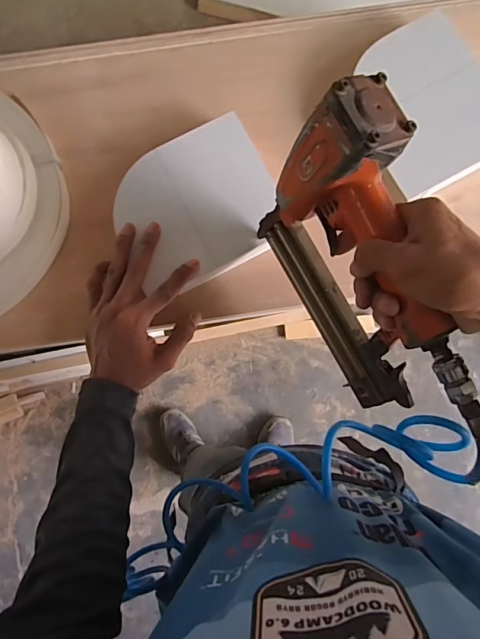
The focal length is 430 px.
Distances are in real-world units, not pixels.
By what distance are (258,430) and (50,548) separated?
3.450 feet

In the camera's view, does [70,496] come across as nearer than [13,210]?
Yes

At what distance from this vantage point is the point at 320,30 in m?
0.531

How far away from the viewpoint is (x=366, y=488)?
0.485m

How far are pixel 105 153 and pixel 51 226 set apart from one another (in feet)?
0.354

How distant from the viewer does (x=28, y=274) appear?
483 mm

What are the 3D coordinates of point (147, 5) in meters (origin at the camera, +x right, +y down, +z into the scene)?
(-0.150, -0.495, 0.724)

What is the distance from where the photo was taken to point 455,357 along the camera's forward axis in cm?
34.4

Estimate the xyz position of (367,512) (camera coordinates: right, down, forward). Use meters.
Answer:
(0.123, 0.190, 0.416)

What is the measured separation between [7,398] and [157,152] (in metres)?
1.132

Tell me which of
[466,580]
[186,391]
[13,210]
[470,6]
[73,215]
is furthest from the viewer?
[186,391]

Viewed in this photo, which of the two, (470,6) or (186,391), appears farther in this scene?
(186,391)

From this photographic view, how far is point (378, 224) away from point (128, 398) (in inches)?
11.43

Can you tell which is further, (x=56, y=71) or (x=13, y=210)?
(x=56, y=71)

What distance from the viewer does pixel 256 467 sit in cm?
53.8

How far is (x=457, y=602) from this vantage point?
282 millimetres

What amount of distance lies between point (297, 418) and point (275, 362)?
0.192m

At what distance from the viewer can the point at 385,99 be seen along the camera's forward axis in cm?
32.9

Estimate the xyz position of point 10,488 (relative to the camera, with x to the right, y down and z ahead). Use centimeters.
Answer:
(-72.9, 53.9, 130.5)

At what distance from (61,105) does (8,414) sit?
1.103m

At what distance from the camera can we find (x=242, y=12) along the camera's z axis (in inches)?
28.53

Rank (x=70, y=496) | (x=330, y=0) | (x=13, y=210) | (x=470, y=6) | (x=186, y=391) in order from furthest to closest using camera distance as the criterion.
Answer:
(x=186, y=391), (x=330, y=0), (x=470, y=6), (x=13, y=210), (x=70, y=496)

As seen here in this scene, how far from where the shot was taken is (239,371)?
4.589 ft
